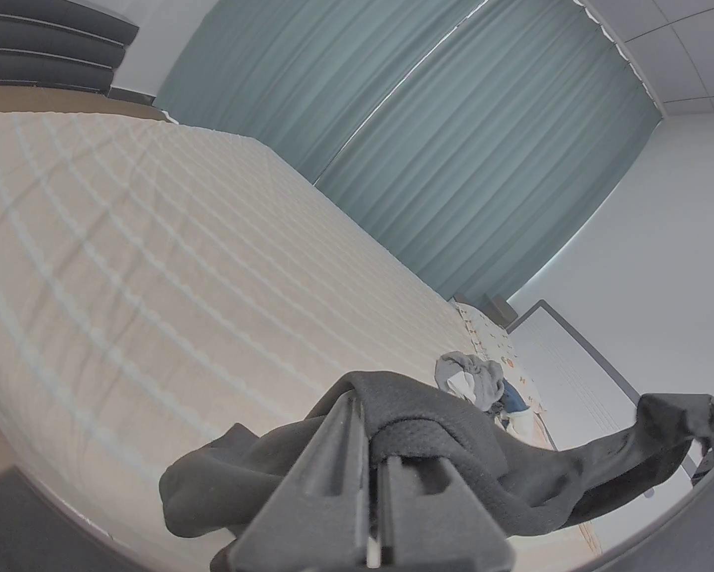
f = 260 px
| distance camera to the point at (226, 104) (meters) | 1.55 |
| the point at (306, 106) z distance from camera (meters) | 1.51 |
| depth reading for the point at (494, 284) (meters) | 1.87 |
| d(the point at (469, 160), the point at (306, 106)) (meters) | 1.18 |
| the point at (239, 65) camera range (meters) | 1.41 |
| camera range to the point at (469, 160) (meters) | 1.52 |
